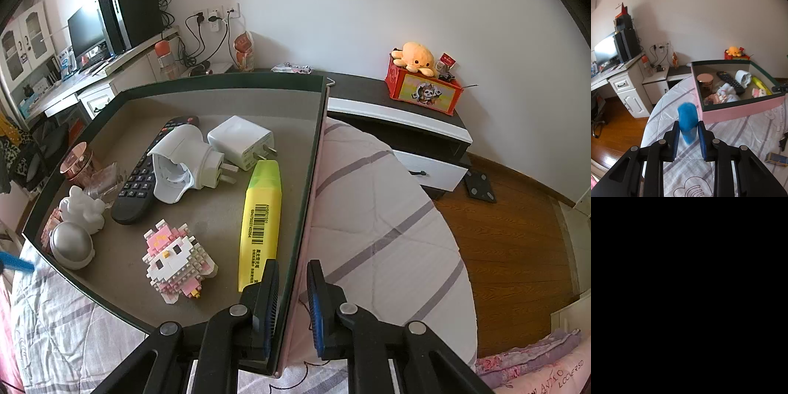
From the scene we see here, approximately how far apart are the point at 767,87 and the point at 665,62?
1.215 m

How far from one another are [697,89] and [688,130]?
0.391ft

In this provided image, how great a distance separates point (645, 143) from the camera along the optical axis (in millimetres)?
175

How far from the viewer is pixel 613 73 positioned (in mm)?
662

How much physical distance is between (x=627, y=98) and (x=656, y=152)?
1.063 m

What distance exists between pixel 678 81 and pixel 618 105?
4.313 feet

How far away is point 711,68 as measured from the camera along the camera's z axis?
0.355m

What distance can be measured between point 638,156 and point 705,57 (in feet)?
4.369

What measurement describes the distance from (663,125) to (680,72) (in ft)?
3.122

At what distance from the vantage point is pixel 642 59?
2.838 ft

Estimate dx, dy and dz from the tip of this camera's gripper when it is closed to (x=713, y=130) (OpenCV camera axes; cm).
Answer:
(5.5, 3.1, 5.8)

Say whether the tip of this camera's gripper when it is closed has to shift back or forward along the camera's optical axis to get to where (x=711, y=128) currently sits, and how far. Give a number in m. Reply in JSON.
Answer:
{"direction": "forward", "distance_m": 0.061}

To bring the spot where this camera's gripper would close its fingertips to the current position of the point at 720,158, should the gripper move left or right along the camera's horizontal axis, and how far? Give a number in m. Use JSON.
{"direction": "right", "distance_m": 0.025}

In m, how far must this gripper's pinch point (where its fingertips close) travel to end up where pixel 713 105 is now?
0.066

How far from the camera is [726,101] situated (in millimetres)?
192

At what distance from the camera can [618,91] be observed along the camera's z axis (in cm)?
80.7

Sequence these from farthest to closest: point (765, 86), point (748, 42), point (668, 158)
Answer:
point (748, 42) > point (765, 86) > point (668, 158)

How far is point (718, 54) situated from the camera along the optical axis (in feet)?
3.882

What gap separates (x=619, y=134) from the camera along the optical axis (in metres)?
0.947

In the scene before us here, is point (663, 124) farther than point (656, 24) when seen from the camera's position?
No

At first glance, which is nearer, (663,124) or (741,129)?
(741,129)

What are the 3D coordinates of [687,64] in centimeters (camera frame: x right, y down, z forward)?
(-2.8, -44.9, 119.4)

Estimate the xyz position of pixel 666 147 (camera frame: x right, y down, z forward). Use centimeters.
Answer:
(-2.0, 4.2, 7.1)

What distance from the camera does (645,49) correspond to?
104.1 cm

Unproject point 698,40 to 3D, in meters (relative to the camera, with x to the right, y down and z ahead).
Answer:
(0.124, -0.753, 1.043)

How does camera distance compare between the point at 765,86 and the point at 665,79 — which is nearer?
the point at 765,86

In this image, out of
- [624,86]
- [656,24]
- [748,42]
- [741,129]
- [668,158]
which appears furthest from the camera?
[748,42]
